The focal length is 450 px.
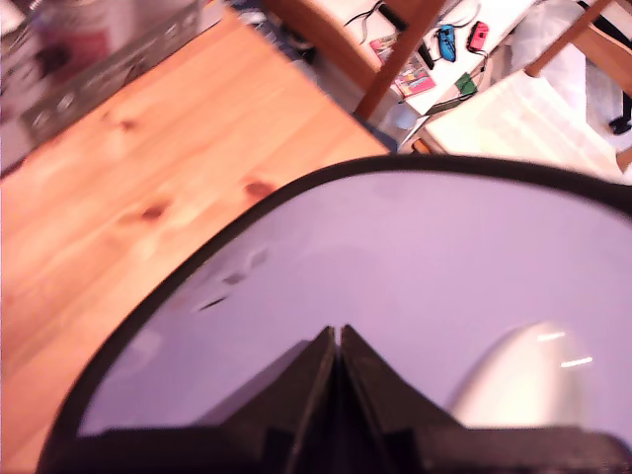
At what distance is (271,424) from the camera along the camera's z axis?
0.080 m

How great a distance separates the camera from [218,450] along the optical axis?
0.180ft

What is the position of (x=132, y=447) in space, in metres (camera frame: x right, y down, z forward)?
(-0.023, 0.026, 0.056)

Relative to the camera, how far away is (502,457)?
2.05 inches

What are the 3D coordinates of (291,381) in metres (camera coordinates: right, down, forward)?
(-0.006, 0.031, 0.096)

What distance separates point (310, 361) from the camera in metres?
0.106

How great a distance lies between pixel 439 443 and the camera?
0.054 metres

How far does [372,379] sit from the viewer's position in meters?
0.096

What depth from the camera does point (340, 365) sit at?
0.385 feet

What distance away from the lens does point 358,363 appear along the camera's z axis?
0.104 m
